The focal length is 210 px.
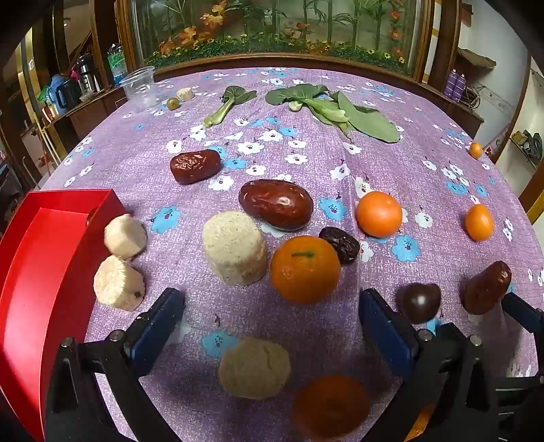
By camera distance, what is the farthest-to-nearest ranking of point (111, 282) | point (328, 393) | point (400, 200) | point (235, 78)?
point (235, 78)
point (400, 200)
point (111, 282)
point (328, 393)

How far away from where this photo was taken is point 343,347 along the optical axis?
0.09 m

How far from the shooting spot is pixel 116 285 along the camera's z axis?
8.9cm

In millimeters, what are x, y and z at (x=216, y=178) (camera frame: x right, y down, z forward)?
(-47, -43, 171)

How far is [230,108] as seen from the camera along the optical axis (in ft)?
0.87

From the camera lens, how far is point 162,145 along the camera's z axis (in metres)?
0.21

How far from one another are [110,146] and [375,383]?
1.304ft

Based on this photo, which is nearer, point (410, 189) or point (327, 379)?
point (327, 379)

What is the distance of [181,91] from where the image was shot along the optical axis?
301 millimetres

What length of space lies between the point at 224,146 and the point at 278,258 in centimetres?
14.9

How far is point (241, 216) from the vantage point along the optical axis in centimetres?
10.9

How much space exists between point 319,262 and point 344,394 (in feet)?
0.20

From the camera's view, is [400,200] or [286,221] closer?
[286,221]

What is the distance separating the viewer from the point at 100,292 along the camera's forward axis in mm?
88

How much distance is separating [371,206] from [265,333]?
0.10m

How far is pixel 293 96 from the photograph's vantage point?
10.89 inches

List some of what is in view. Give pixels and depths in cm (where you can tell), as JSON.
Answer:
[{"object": "red plastic tray", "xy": [44, 217]}, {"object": "glossy orange mandarin", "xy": [305, 269], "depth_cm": 9.3}, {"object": "taller pale beige cylinder", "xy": [235, 252], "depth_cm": 9.7}]

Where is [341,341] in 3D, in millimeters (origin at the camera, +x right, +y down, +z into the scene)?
(38, 60, 96)
